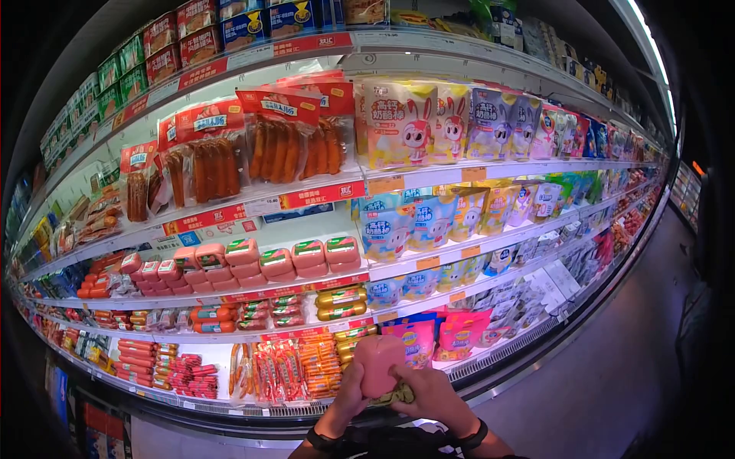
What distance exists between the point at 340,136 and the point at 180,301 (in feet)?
2.788

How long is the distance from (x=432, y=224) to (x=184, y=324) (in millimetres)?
1199

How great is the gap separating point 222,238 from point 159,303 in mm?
424

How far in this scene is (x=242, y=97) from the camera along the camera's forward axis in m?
0.408

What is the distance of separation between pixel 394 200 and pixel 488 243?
1.407ft

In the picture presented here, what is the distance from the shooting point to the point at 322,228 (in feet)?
3.046

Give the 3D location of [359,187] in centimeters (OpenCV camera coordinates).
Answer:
(0.5, -9.6, 54.9)

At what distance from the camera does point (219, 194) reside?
0.498 m

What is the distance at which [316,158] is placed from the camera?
53.8 cm

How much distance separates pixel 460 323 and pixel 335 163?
0.875 meters

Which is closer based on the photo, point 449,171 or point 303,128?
point 303,128

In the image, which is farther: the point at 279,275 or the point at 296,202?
the point at 279,275

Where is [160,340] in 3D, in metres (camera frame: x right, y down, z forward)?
(-1.105, 0.632, 0.865)

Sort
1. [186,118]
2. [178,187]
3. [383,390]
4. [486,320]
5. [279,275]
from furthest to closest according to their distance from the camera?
[486,320], [279,275], [178,187], [186,118], [383,390]

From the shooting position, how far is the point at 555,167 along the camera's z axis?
2.062ft

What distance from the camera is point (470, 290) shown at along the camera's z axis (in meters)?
1.058

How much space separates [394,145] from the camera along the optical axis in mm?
518

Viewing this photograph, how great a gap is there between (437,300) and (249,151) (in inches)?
38.51

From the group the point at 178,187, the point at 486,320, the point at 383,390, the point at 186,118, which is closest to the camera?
the point at 383,390

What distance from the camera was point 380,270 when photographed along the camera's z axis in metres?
0.776

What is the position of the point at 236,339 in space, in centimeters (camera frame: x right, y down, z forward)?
(-56.0, 51.8, 90.7)

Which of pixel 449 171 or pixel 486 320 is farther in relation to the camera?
pixel 486 320

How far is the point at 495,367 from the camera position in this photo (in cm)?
120.8
